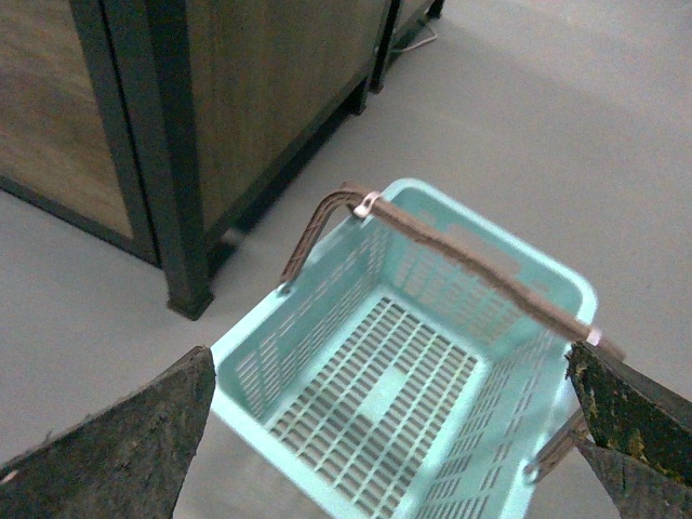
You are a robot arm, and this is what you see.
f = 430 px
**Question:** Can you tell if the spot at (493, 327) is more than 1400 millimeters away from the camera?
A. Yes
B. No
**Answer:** B

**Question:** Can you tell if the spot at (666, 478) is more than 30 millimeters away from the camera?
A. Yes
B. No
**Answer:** A

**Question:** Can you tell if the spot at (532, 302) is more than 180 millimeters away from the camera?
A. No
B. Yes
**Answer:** B

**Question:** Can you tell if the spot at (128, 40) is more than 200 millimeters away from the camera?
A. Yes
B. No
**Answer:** A

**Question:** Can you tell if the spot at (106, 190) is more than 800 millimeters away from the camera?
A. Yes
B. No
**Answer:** B

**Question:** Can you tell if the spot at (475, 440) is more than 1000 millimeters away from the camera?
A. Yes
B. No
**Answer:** B

